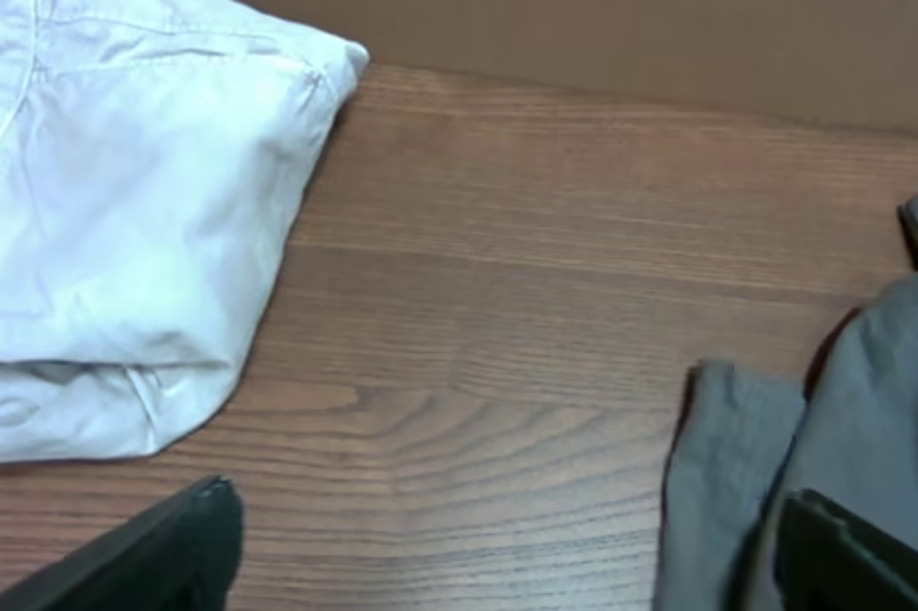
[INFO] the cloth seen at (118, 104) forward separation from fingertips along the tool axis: 26.0 cm
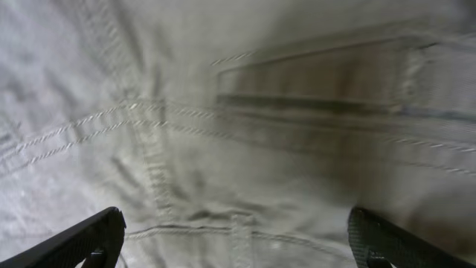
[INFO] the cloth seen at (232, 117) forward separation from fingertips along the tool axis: 3.1 cm
